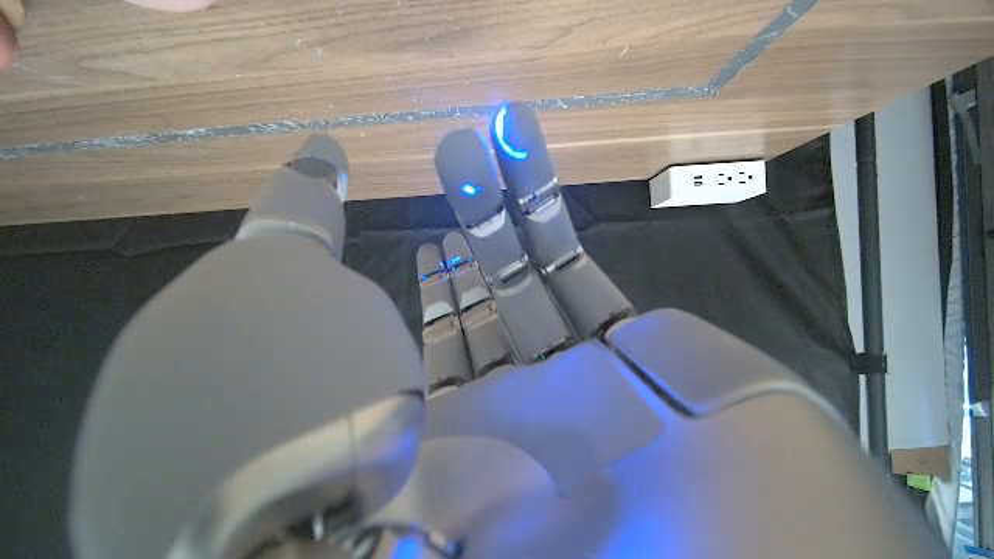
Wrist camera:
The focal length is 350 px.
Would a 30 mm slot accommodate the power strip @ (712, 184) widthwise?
No.
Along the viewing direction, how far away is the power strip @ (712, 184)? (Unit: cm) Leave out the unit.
50.4
